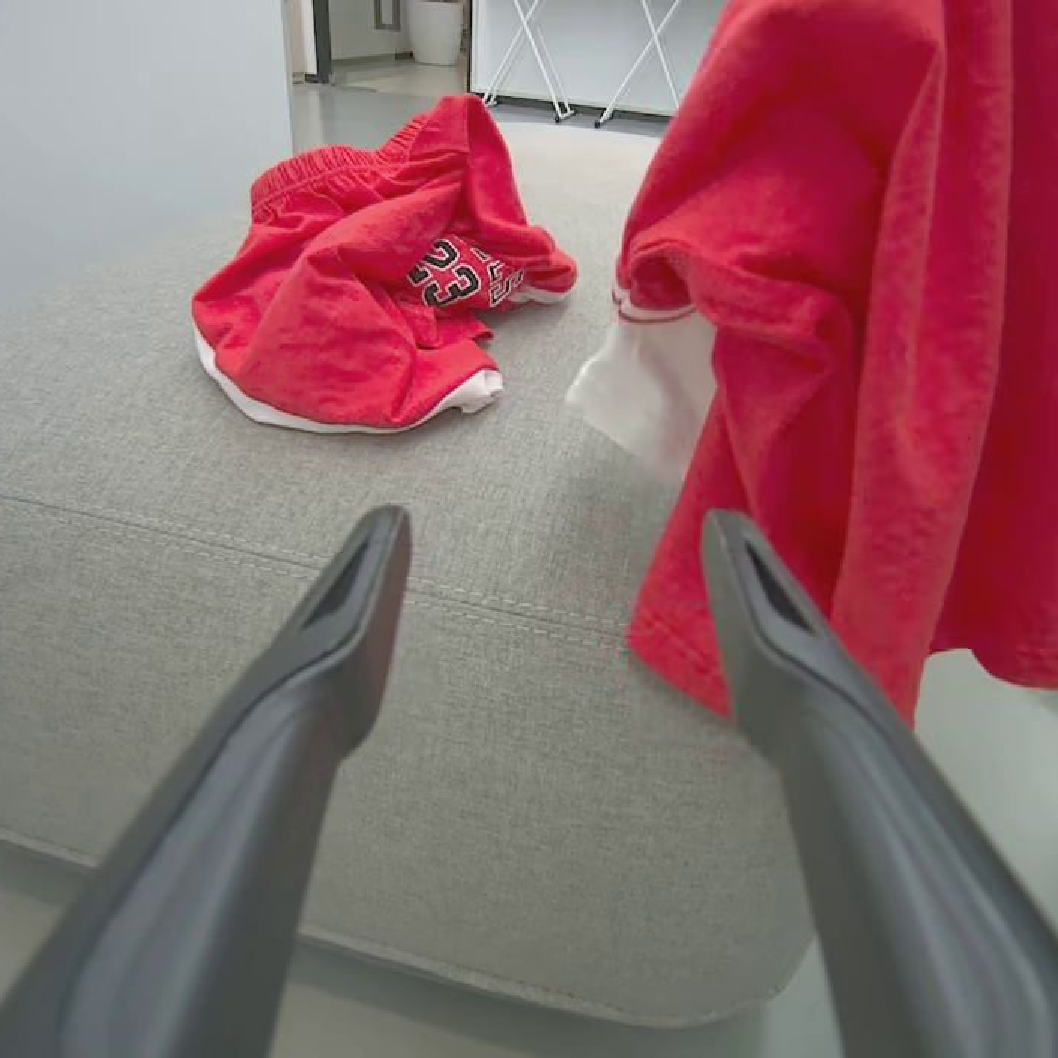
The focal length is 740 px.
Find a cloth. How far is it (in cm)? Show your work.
Location: (391, 248)
Edges: (199, 356), (532, 226)
Apparent size = sqrt((532 - 199)^2 + (356 - 226)^2) = 357 px
Physical size: about 17.4 cm
Depth = focal length * physical size / apparent size = 740 * 17.4 / 357 = 36.1 cm
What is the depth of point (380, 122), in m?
3.117
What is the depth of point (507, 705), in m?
0.272
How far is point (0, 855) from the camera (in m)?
0.487
